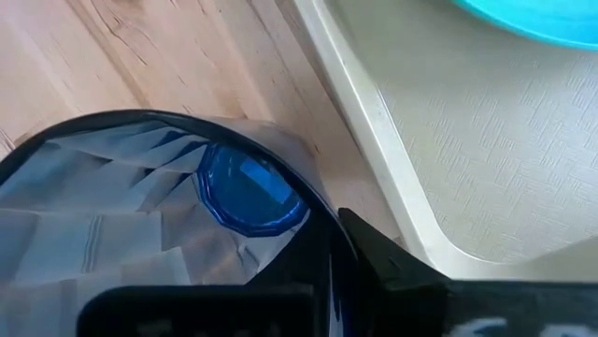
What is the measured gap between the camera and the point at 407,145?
0.162 metres

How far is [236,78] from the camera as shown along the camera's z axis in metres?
0.161

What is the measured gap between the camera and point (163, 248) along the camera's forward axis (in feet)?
0.573

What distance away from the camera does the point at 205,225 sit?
17.6 centimetres

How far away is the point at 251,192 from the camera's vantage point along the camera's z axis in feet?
0.552

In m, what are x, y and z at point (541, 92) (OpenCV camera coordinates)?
(0.118, -0.037, 0.150)

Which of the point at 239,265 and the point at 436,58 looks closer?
the point at 436,58

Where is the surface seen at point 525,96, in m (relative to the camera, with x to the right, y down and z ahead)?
(0.110, -0.035, 0.150)

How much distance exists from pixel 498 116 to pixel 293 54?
0.362 ft

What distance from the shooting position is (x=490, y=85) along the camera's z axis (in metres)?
0.151

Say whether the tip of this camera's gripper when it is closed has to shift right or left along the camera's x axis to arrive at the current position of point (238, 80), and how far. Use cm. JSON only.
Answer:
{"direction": "left", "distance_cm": 4.7}

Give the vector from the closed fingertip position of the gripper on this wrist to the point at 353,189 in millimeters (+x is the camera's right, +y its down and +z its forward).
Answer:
(16, -6, 60)

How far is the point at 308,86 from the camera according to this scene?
0.159 m

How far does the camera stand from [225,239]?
176mm

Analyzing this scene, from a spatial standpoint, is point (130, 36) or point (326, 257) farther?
point (130, 36)

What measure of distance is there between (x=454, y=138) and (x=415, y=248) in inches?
2.61

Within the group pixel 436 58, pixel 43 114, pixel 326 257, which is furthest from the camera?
pixel 43 114

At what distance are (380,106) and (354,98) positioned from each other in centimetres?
1.4

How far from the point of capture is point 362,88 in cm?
15.7

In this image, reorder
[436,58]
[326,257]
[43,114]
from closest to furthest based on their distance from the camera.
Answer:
[326,257], [436,58], [43,114]

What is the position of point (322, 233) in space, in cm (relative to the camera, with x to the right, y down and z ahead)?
(0.5, 1.8, 8.3)

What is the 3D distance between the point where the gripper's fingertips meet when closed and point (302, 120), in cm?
7.1

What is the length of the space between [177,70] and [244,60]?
0.124ft

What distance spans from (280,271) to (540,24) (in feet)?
0.552

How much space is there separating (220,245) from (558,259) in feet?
0.635

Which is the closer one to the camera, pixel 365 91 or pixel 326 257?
pixel 326 257

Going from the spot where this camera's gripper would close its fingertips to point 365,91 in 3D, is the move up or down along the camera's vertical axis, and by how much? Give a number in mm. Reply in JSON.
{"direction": "up", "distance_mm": 58}
